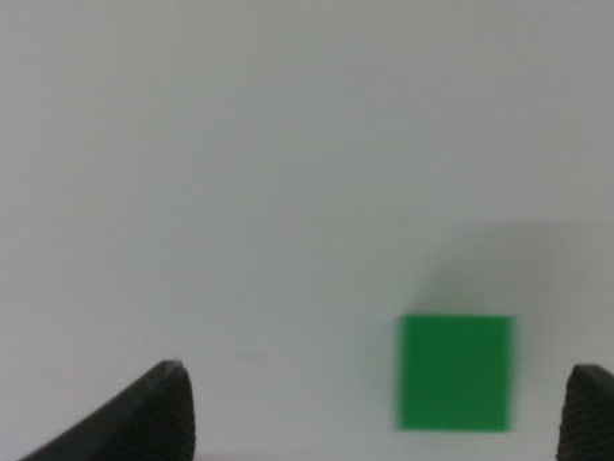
Q1. Work out how far the gripper fingertips are from the green cube at column 455, row 372. (in metres)
A1. Roughly 0.161 metres

